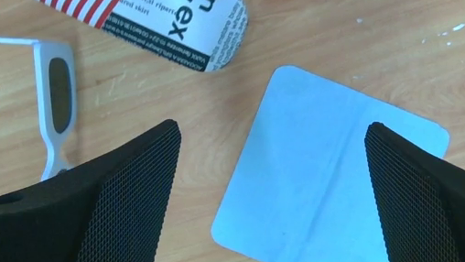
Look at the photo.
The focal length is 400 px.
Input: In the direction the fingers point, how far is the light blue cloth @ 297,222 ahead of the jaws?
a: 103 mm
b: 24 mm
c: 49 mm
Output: b
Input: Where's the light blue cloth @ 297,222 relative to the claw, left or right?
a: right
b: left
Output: a
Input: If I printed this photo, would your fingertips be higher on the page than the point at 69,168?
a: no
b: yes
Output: b
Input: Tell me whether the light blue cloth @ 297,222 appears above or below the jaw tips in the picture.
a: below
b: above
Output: a
